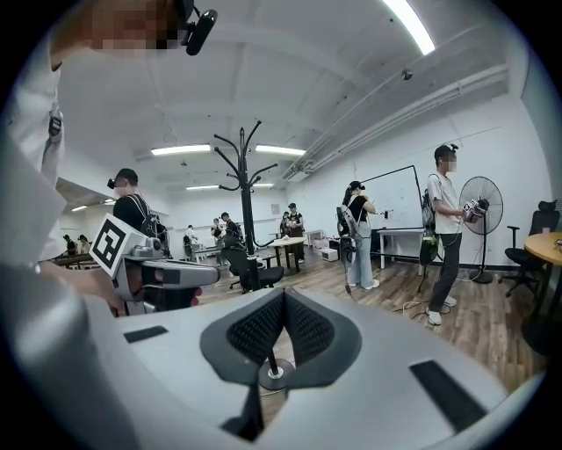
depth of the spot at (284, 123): 284 cm.
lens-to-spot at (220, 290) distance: 230 cm.
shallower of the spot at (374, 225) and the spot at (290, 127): The spot at (374, 225).
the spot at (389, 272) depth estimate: 203 cm.
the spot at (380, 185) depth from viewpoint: 189 cm.
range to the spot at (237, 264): 174 cm.
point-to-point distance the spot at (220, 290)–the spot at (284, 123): 401 cm.
